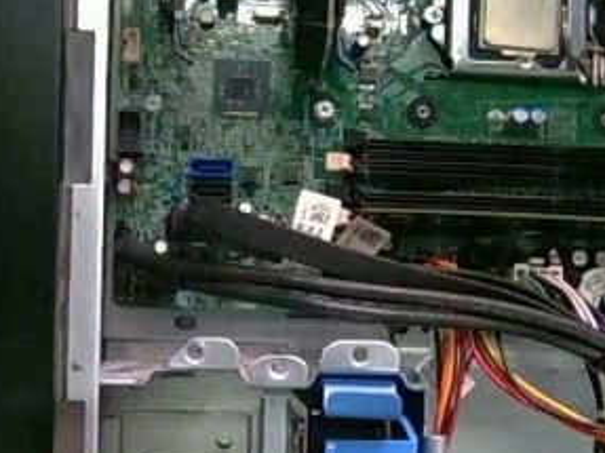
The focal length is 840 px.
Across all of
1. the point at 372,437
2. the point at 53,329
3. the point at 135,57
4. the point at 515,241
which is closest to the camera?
the point at 53,329

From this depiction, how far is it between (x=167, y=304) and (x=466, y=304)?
4.65 inches

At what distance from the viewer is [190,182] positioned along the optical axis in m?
0.323

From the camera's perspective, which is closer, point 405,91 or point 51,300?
point 51,300

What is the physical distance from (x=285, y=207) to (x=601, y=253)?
123 millimetres

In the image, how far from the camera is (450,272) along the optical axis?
26.5cm

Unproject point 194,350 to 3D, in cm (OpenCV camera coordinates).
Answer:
(-2.4, 2.7, 18.2)

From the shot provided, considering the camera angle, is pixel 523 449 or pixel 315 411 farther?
pixel 523 449

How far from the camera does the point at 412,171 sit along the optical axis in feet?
1.064

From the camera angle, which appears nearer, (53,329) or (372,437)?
(53,329)

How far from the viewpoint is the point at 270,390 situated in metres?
0.183

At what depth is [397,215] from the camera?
30.1 cm

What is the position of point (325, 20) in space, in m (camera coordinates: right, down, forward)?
(0.007, -0.064, 0.269)

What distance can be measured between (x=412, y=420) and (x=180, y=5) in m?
0.203

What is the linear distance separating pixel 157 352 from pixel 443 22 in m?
0.172

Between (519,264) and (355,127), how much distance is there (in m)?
0.083

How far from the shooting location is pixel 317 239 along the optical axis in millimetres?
254

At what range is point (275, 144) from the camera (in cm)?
33.0

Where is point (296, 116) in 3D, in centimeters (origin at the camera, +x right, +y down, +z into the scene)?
(-0.3, -4.2, 33.3)

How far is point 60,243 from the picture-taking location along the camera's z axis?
16.6 cm

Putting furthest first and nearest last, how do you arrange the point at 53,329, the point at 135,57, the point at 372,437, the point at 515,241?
1. the point at 135,57
2. the point at 515,241
3. the point at 372,437
4. the point at 53,329

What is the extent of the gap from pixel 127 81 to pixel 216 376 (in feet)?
0.394

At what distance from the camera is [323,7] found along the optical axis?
26.9 centimetres
